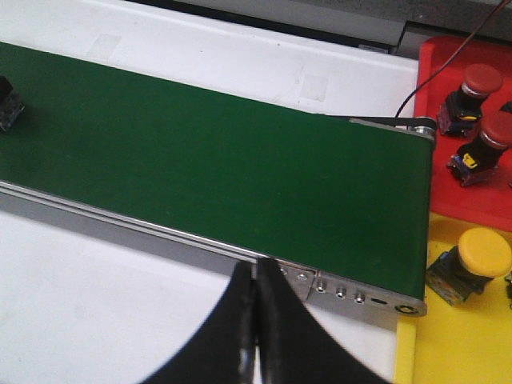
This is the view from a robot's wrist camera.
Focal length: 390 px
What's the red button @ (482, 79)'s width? roughly 0.035 m
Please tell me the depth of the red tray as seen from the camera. Roughly 0.397 m from the viewpoint.
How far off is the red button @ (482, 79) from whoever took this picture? 0.383 m.
